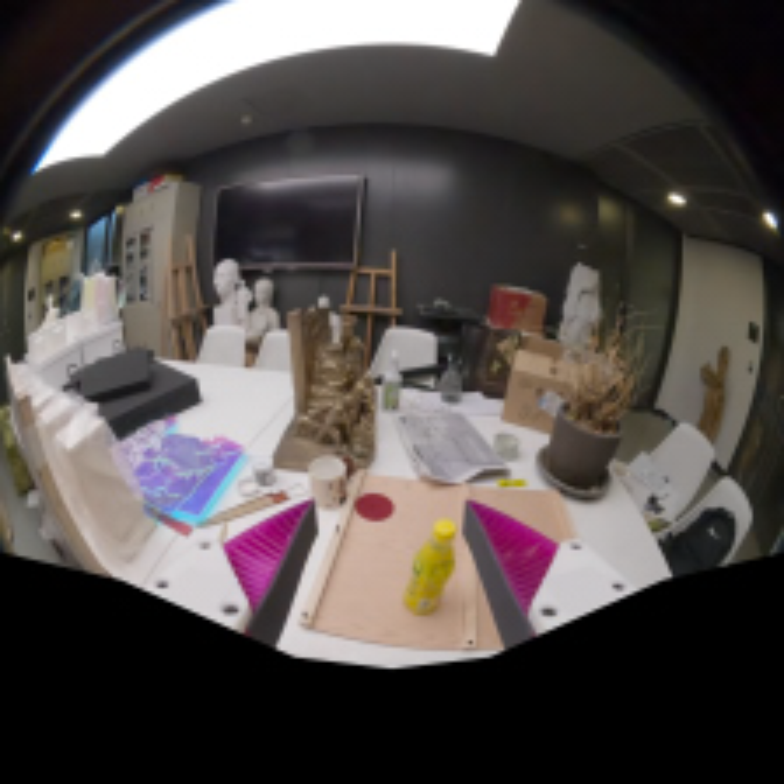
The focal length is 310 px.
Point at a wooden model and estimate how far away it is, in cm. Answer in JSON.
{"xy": [334, 390], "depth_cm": 90.4}
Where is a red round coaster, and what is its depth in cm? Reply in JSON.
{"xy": [376, 509], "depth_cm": 68.2}
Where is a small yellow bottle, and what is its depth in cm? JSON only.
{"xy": [435, 565], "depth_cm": 37.7}
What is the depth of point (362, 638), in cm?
37.6
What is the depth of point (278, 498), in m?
0.67
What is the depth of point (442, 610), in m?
0.44
